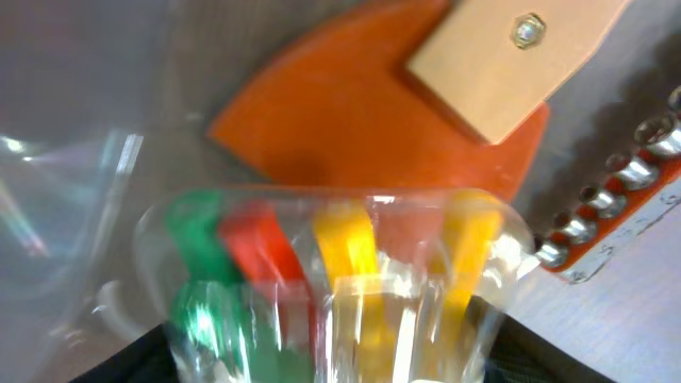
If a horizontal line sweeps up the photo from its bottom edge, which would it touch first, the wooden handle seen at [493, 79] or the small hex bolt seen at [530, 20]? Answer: the wooden handle
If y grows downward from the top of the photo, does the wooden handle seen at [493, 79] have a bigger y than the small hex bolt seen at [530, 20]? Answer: yes
